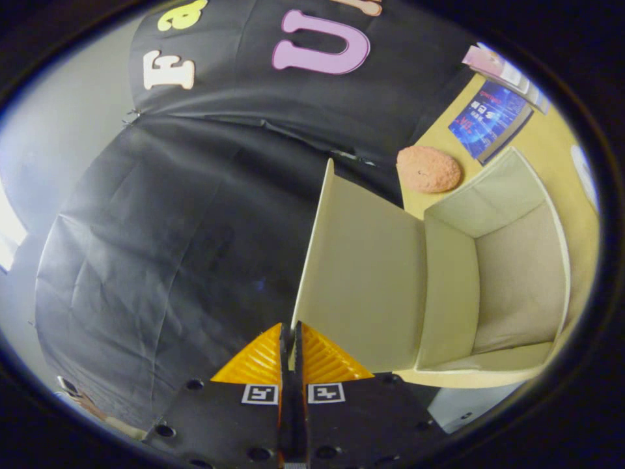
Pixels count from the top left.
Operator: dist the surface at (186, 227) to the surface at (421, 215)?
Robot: 714mm
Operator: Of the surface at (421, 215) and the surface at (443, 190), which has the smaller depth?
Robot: The surface at (443, 190)
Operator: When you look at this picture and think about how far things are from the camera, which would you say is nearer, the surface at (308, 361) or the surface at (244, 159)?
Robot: The surface at (308, 361)
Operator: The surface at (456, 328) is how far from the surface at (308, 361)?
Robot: 261mm
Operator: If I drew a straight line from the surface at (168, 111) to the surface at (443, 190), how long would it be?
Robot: 1188mm
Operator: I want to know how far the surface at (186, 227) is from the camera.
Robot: 600mm
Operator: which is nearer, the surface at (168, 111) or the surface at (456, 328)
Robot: The surface at (456, 328)
